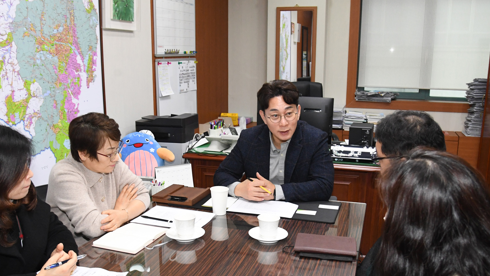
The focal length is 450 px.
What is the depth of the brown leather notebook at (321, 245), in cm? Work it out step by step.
Edges: (294, 244), (356, 249)
True span ≈ 22.0 cm
Apparent span = √((356 − 294)² + (249 − 244)²) = 62 px
Distance = focal length × true span / apparent span = 450 × 22.0 / 62 = 159.7 cm
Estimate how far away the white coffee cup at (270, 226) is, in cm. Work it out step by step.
Edges: (268, 213), (268, 240)
True span ≈ 10.3 cm
Apparent span = 240 − 213 = 27 px
Distance = focal length × true span / apparent span = 450 × 10.3 / 27 = 171.7 cm
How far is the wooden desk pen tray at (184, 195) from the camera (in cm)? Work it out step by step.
Edges: (151, 196), (210, 190)
True span ≈ 29.0 cm
Apparent span = √((210 − 151)² + (196 − 190)²) = 59 px
Distance = focal length × true span / apparent span = 450 × 29.0 / 59 = 221.2 cm
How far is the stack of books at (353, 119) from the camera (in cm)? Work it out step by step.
Edges: (342, 128), (366, 118)
True span ≈ 31.2 cm
Apparent span = √((366 − 342)² + (128 − 118)²) = 26 px
Distance = focal length × true span / apparent span = 450 × 31.2 / 26 = 540.0 cm
